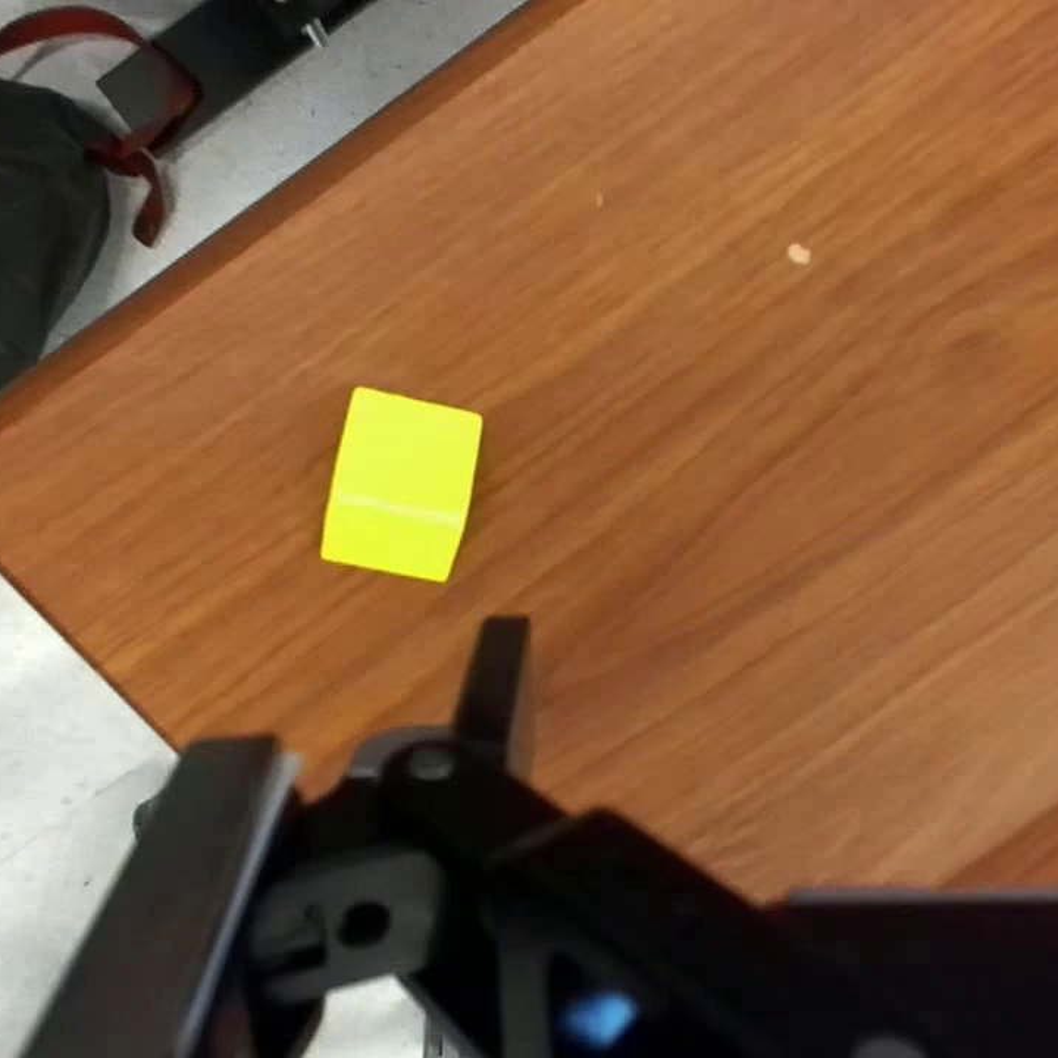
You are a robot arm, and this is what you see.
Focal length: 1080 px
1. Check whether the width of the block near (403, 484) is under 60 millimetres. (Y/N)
Y.
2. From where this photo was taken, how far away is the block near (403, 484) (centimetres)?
24.2
